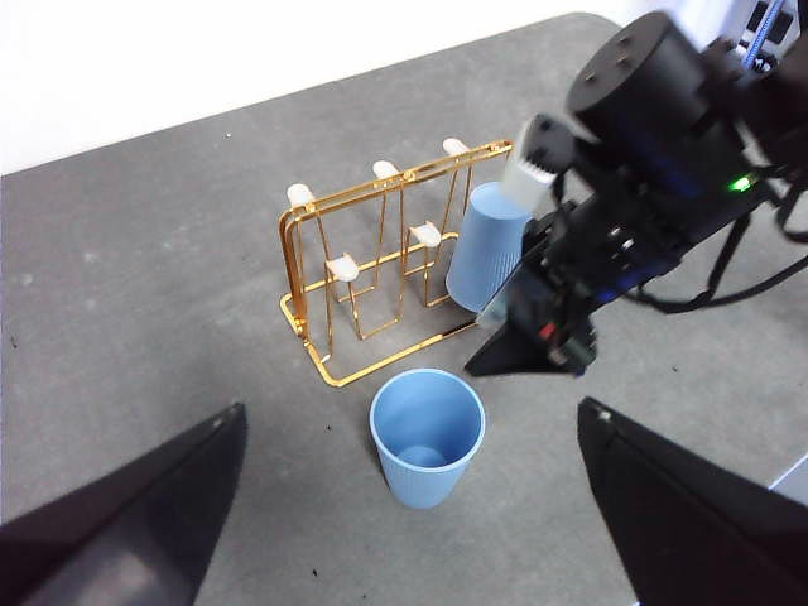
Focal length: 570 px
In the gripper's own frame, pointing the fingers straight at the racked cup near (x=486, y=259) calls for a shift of 0.07 meters right and 0.08 meters down.
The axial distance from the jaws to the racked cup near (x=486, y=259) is 0.40 meters.
